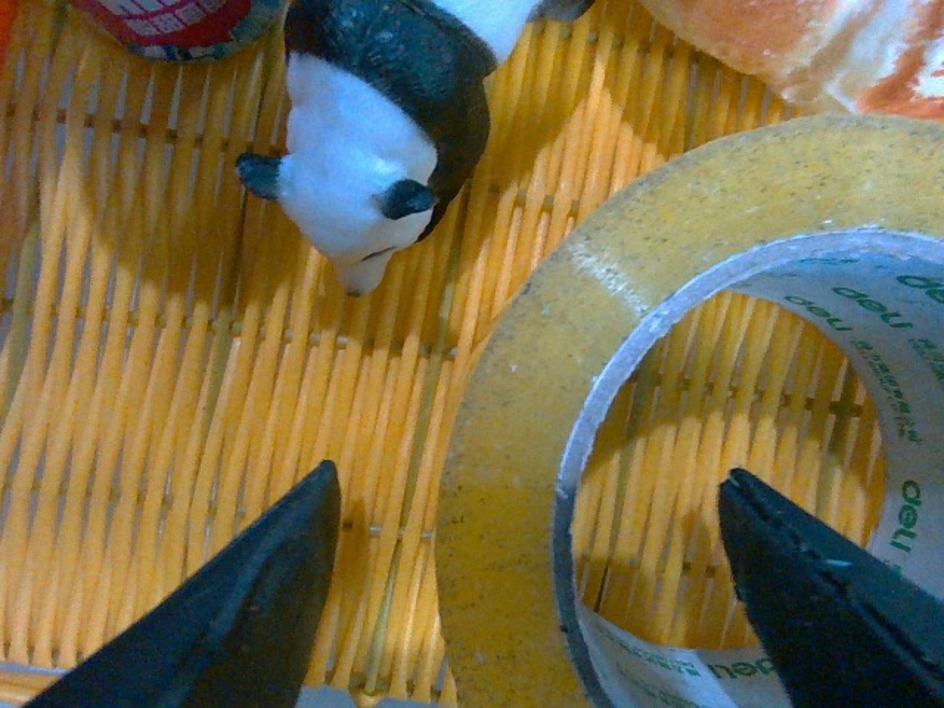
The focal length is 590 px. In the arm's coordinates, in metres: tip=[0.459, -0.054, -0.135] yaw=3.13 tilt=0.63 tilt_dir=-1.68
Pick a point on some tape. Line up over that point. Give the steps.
Tape: at (502, 443)
Going straight down, the gripper lands at: (522, 485)
Offset right in the image ≈ -0.008 m
Offset up in the image ≈ 0.008 m
Image right, in the arm's axes = (cos(yaw), sin(yaw)) = (cos(3.13), sin(3.13)) = (-1.000, 0.012)
Image up, in the arm's axes = (-sin(yaw), cos(yaw)) = (-0.012, -1.000)
Move = offset right * image right + offset up * image up = -0.008 * (-1.000, 0.012) + 0.008 * (-0.012, -1.000) = (0.008, -0.008) m
Target = tip + move = (0.459, -0.054) + (0.008, -0.008) = (0.467, -0.062) m
Distance to move = sqrt(0.008^2 + (-0.008)^2) = 0.011 m
Lined up before the move (within 0.02 m)? 0.011 < 0.02, so yes
